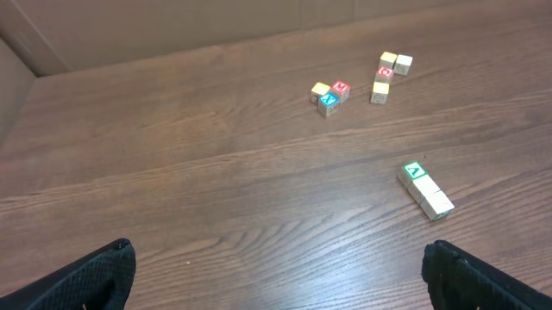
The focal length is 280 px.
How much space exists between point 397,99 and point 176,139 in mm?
465

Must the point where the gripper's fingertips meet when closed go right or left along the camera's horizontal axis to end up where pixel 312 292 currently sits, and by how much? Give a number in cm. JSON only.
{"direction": "right", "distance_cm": 5.0}

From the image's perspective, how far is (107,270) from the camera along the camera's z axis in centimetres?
7.0

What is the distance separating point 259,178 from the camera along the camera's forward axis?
1.644 feet

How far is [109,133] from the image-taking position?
0.587m

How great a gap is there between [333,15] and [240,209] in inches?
23.12

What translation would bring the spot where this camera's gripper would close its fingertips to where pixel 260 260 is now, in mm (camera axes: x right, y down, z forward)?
(-25, 124, 325)

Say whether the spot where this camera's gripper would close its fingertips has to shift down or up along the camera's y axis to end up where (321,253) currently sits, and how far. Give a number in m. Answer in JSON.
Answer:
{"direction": "down", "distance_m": 0.114}

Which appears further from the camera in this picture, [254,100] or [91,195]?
[254,100]

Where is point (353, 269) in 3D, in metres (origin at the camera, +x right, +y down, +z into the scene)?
(0.109, 0.165, 0.404)

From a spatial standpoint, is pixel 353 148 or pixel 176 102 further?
pixel 176 102

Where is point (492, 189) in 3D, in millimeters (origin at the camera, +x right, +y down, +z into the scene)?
(355, 57, 457)

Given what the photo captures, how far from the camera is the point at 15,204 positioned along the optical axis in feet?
1.653

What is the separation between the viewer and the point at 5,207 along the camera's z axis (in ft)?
1.646

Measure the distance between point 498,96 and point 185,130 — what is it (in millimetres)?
651

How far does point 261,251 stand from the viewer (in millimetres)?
427

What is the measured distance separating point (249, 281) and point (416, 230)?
0.263 m

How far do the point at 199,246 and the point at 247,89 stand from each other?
14.22 inches

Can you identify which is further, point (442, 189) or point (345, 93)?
point (345, 93)

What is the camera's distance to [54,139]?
1.933 feet

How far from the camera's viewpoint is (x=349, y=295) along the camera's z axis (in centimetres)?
38.5

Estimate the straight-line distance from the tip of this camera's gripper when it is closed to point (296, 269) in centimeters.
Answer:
34.3

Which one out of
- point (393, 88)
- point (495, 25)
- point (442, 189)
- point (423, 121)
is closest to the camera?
point (442, 189)

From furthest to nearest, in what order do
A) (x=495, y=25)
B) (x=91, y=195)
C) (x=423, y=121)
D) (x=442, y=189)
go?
(x=495, y=25)
(x=423, y=121)
(x=91, y=195)
(x=442, y=189)

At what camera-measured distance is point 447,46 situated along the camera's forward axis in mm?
678

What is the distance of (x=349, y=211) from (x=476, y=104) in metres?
0.365

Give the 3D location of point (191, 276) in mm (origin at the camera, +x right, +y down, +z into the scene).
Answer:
(-128, 179, 412)
